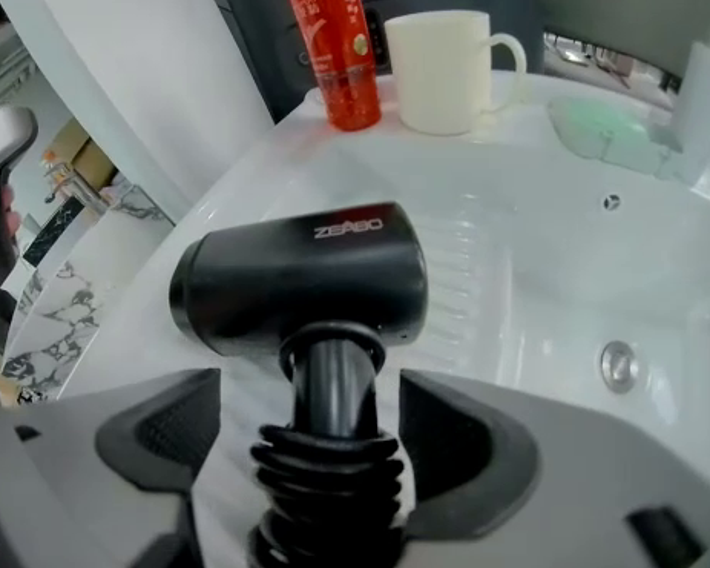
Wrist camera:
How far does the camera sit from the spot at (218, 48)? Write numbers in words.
Twenty-one centimetres
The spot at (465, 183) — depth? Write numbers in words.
Sixteen centimetres
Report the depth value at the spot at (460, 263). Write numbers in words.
Fifteen centimetres
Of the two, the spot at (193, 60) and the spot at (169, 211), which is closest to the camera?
The spot at (193, 60)
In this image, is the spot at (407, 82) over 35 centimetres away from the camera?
Nope
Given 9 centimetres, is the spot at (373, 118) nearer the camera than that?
Nope
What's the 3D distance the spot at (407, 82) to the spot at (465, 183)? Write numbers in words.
Ten centimetres
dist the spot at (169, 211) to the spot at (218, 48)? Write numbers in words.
Twenty-nine centimetres
